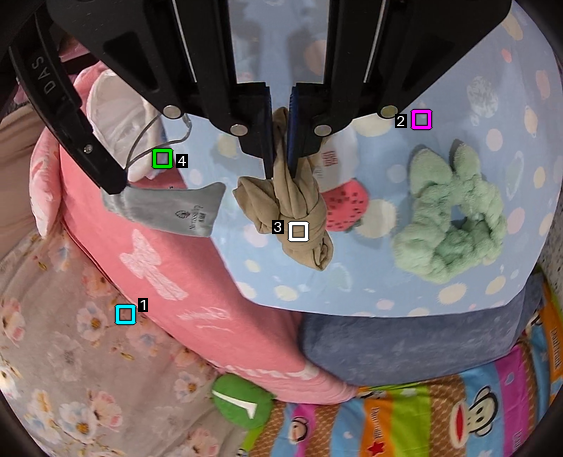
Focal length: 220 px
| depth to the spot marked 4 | 350 mm |
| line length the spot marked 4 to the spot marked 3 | 346 mm |
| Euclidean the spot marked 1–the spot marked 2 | 1212 mm |
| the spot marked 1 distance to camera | 785 mm |
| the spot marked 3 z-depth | 134 mm |
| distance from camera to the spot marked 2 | 182 mm |
